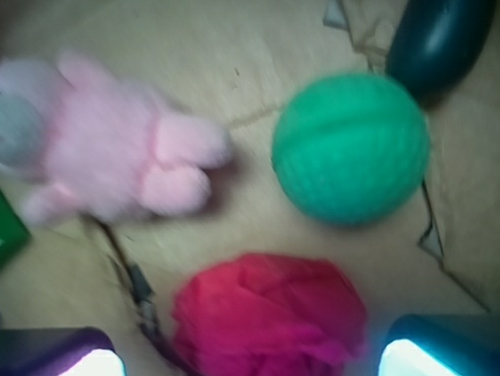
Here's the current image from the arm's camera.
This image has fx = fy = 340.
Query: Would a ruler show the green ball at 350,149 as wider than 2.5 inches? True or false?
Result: false
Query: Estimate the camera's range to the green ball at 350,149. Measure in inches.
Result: 2.9 inches
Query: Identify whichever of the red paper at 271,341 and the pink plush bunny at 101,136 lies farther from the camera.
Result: the pink plush bunny
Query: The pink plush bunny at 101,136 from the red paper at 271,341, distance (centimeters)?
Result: 6.8 centimeters
